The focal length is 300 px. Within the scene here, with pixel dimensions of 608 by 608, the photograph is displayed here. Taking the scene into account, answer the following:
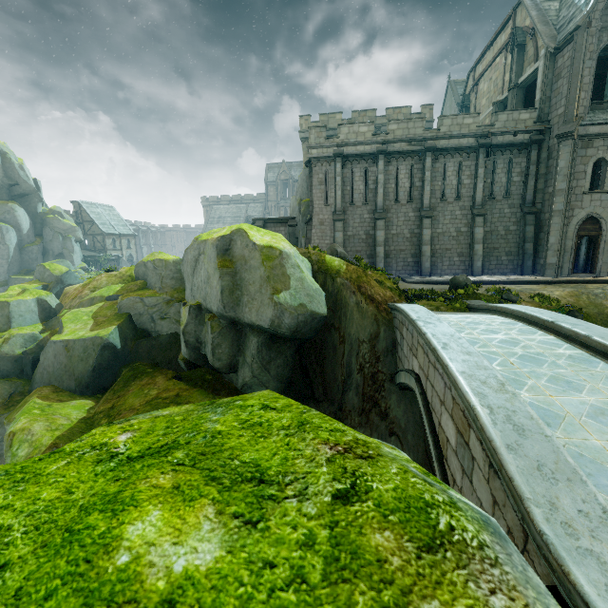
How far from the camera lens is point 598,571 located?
7.47ft

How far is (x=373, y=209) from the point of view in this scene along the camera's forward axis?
22.4 metres

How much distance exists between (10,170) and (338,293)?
52.6m

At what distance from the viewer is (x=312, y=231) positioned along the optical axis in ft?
76.4

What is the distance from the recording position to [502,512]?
3.58m

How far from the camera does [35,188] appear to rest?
141ft

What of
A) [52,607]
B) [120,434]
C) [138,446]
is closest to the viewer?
[52,607]

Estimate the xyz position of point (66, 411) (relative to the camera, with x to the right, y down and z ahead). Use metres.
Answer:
(-9.46, 4.29, 12.09)

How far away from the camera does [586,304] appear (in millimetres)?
14570

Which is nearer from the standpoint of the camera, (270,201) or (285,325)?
(285,325)

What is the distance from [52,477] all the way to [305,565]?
94cm

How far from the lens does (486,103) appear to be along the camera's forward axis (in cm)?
2809

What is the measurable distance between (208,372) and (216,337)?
128 inches

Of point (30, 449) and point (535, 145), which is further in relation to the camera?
point (535, 145)

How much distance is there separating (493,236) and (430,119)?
17122mm

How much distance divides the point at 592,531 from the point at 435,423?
3.74 m

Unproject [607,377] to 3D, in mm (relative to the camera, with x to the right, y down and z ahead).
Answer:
(5144, 1248, 5152)

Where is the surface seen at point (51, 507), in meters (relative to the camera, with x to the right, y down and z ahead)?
(-0.76, 0.61, 0.92)

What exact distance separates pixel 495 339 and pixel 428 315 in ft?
5.23

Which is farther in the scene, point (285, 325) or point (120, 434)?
point (285, 325)

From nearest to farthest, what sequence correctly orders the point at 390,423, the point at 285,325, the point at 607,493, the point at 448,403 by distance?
the point at 607,493 → the point at 448,403 → the point at 285,325 → the point at 390,423

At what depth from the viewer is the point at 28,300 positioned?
19.2 metres

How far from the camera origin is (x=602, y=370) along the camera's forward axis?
541 centimetres
